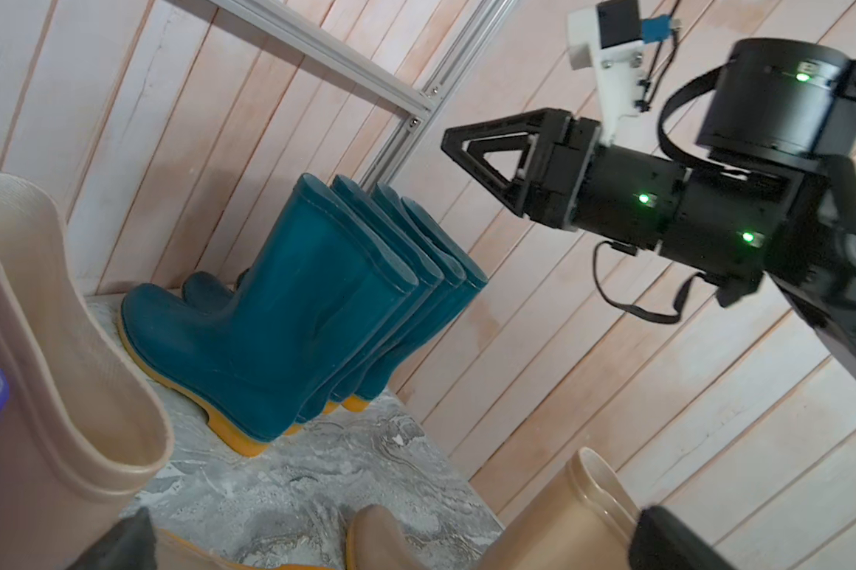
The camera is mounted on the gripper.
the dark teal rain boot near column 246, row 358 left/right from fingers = left 15.1 centimeters
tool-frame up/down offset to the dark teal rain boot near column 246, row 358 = down 23.5 centimeters
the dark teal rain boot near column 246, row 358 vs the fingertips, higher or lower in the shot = higher
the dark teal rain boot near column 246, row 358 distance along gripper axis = 34.6 centimeters
